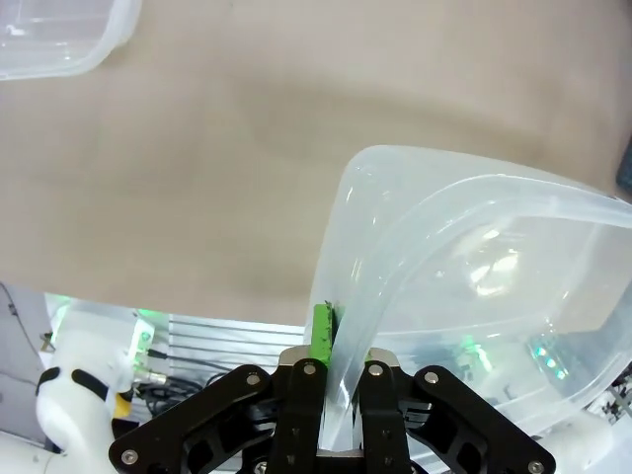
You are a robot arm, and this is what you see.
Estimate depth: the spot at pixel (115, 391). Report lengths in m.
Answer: 0.428 m
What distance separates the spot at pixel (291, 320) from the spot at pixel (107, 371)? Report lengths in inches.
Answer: 10.9 in
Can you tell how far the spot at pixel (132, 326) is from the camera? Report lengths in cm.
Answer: 51.1 cm
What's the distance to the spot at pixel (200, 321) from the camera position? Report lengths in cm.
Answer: 58.1 cm
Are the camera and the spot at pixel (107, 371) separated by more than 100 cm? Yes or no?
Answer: No
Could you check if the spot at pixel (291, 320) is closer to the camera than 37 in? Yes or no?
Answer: Yes
